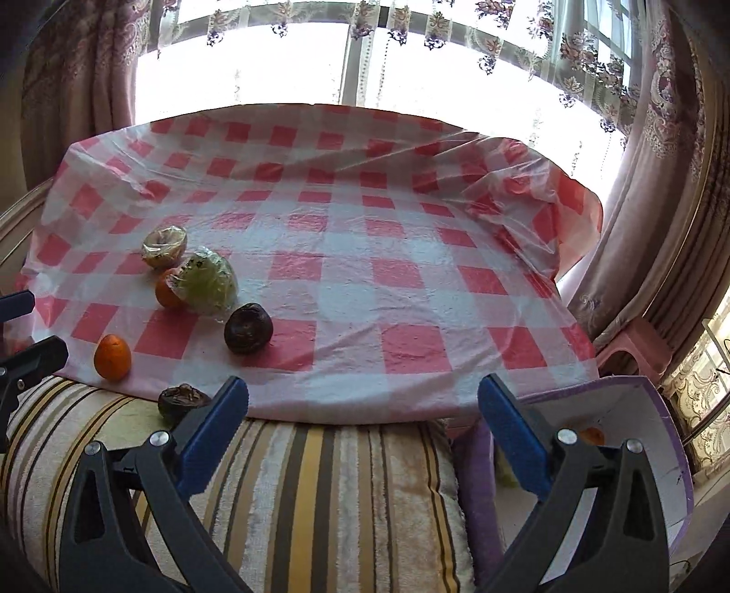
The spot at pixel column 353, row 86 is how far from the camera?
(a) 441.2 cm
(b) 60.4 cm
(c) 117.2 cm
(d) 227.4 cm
b
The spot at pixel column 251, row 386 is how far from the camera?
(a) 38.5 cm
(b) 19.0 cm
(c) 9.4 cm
b
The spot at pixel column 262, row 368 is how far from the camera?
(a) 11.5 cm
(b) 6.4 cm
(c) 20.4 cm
c
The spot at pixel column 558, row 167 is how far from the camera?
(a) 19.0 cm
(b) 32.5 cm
b
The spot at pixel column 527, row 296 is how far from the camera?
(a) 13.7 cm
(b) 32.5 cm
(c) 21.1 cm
b
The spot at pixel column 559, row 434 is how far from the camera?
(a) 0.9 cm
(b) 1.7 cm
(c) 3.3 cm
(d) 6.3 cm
d
